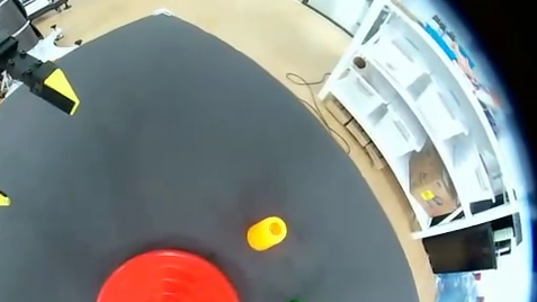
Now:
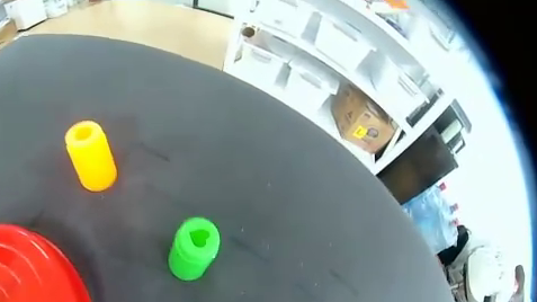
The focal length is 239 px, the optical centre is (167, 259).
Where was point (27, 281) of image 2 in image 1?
out of view
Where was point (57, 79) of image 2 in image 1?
[227, 108]
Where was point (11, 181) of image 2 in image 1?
[191, 212]
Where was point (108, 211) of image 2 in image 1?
[264, 270]
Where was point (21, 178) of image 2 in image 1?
[201, 214]
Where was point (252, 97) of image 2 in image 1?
[365, 199]
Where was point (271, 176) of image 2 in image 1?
[354, 272]
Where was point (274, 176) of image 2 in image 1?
[355, 272]
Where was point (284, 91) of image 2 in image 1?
[374, 127]
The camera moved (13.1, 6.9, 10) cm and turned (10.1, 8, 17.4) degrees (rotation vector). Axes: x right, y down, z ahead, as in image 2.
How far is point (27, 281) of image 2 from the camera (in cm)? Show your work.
Same point in image 1: out of view, so can't triangulate
Depth by eye ≈ 14.3 cm
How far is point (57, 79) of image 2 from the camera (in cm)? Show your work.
Same point in image 1: (227, 108)
Lens distortion: too large to triangulate
Depth by eye ≈ 22.8 cm
